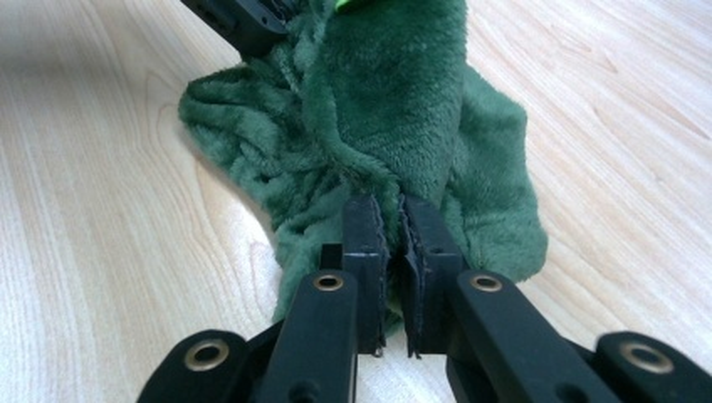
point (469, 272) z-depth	7.3 cm.
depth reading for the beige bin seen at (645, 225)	No beige bin in this image.
